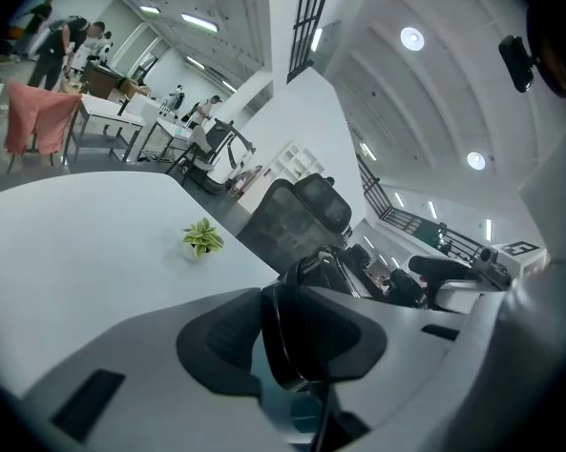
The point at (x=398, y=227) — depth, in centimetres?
476.4
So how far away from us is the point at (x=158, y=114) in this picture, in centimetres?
267.4
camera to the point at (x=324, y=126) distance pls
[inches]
117.5
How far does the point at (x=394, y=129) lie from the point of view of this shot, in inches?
165.8
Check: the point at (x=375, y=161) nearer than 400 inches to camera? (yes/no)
yes
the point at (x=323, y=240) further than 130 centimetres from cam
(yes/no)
no
